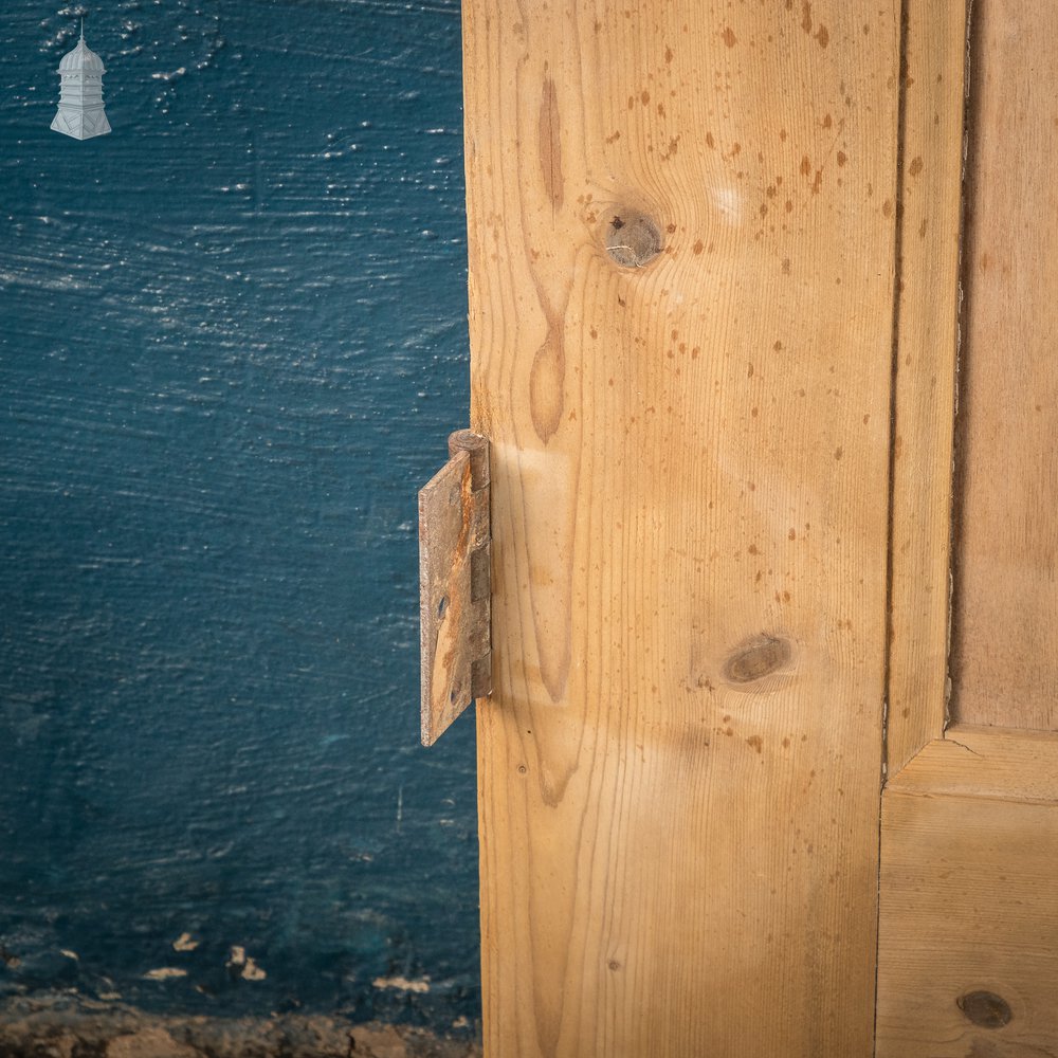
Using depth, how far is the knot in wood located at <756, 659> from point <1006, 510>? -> roughly 7.1 centimetres
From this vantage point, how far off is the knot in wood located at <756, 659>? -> roughly 44.5 centimetres
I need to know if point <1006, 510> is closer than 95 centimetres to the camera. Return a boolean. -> true
